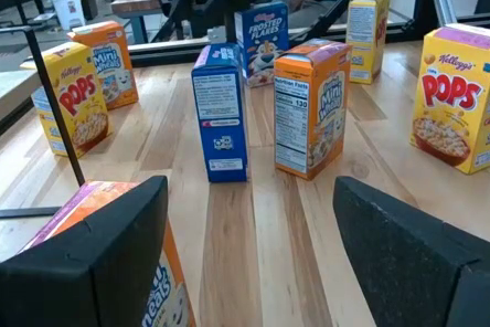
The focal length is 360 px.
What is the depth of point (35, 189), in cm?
39.8
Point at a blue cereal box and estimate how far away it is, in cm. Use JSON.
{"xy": [261, 22], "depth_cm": 54.2}
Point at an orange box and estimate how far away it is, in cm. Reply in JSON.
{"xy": [102, 35], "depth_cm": 52.1}
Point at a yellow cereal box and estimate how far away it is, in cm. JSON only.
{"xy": [477, 57], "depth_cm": 29.9}
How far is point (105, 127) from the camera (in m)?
0.49
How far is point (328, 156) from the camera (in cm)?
37.4
